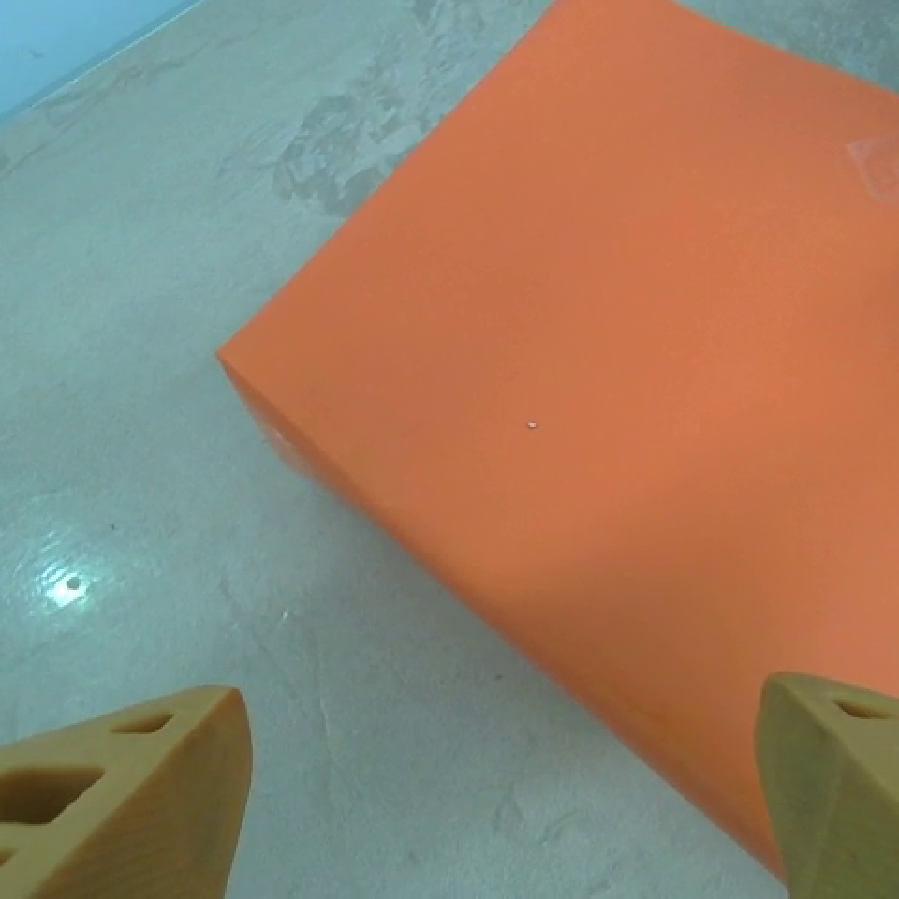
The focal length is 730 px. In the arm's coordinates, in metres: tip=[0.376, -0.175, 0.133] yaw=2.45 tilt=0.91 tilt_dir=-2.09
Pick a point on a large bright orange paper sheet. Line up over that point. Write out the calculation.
Large bright orange paper sheet: pixel (699, 351)
Going straight down, the gripper lands at: (588, 751)
Gap right in the image ≈ 0.034 m
Gap up in the image ≈ 0.076 m
Image right, in the arm's axes = (cos(yaw), sin(yaw)) = (cos(2.45), sin(2.45)) = (-0.770, 0.638)
Image up, in the arm's axes = (-sin(yaw), cos(yaw)) = (-0.638, -0.770)
Move = gap right × image right + gap up × image up = 0.034 × (-0.770, 0.638) + 0.076 × (-0.638, -0.770) = (-0.075, -0.037) m
New position = tip + move = (0.376, -0.175) + (-0.075, -0.037) = (0.301, -0.212) m
Length of the move = √((-0.075)² + (-0.037)²) = 0.084 m
Lined up before the move (within 0.02 m)? 0.084 ≥ 0.02, so no
